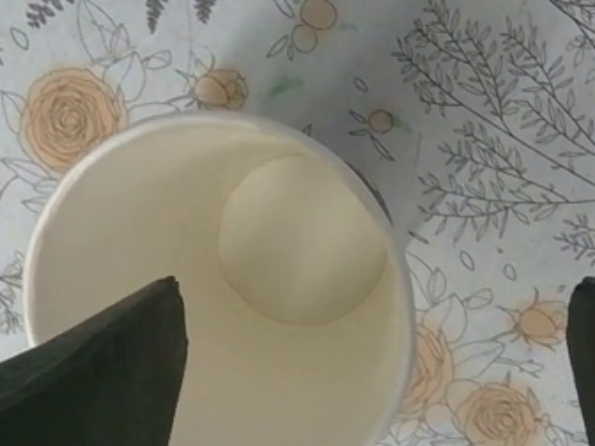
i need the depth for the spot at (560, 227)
25.8cm

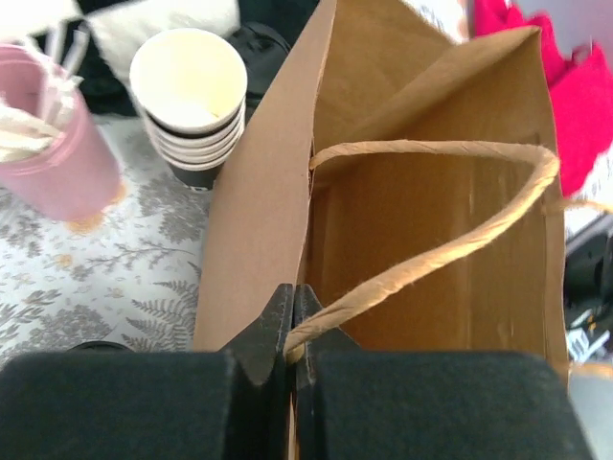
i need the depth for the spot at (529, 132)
19.1cm

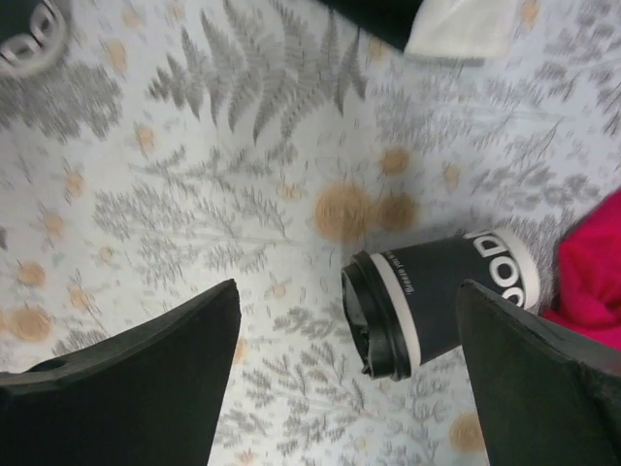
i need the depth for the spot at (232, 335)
14.4cm

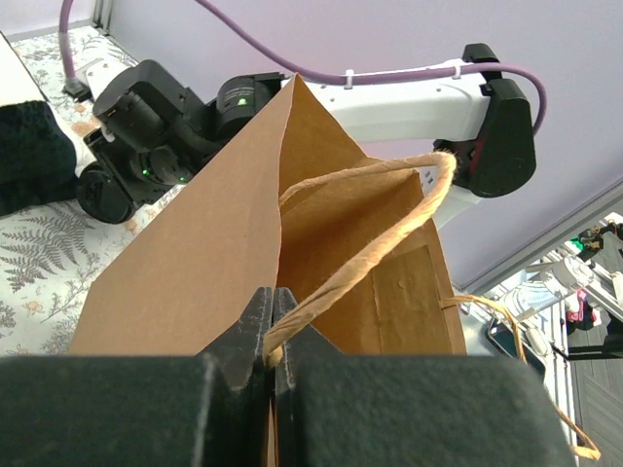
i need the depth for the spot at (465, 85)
37.5cm

